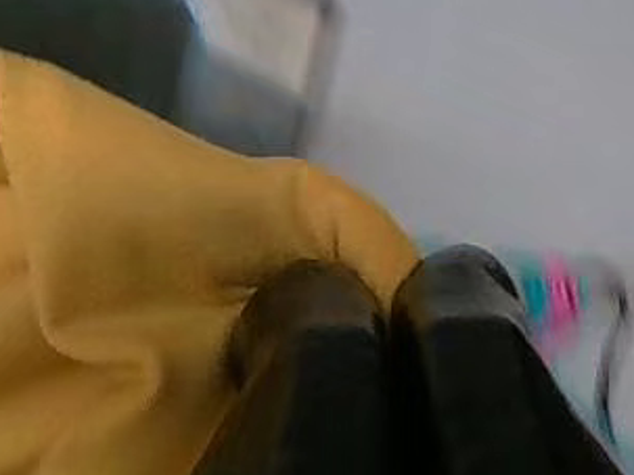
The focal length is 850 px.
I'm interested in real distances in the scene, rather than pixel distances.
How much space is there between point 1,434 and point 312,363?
1.62 inches

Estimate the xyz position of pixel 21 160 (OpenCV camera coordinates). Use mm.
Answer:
(-33, -9, 92)

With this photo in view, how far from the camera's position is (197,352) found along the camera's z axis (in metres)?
0.087

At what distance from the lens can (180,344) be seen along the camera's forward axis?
0.087m

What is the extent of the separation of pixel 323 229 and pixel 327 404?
0.032 m

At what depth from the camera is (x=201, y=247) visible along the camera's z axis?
0.301ft

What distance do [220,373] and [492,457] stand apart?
0.033 metres

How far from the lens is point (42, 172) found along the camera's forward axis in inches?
3.62

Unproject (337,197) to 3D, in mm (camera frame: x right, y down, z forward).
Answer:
(2, -4, 95)

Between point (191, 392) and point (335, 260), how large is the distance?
2.0 centimetres

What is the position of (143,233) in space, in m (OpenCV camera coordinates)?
(-0.019, 0.000, 0.091)

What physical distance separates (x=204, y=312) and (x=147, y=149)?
20mm

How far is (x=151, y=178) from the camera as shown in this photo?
93mm

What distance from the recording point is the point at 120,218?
9.1cm

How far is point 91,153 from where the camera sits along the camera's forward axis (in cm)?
9.3

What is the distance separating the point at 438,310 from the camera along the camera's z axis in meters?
0.078

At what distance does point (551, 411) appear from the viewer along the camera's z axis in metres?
0.067
